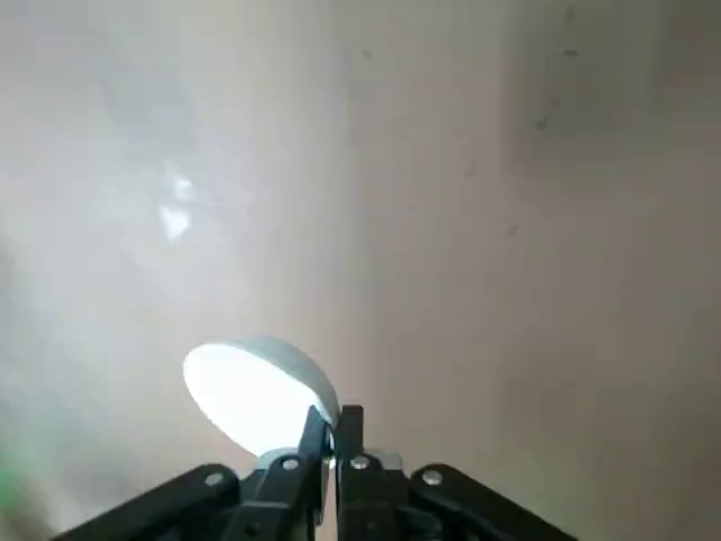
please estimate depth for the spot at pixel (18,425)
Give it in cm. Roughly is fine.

The camera is separated from the spot at pixel (18,425) by 52 centimeters.

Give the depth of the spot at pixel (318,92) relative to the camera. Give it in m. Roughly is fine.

Measured from the camera, the spot at pixel (318,92) is 0.29 meters away.

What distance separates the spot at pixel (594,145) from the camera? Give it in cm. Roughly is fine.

From the lens, the spot at pixel (594,145) is about 28 centimeters away.

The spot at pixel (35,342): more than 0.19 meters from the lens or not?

Yes

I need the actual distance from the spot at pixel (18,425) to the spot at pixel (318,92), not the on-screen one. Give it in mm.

The distance separating the spot at pixel (18,425) and the spot at pixel (318,92) is roughly 542 millimeters.

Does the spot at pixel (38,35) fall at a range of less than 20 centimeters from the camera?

No

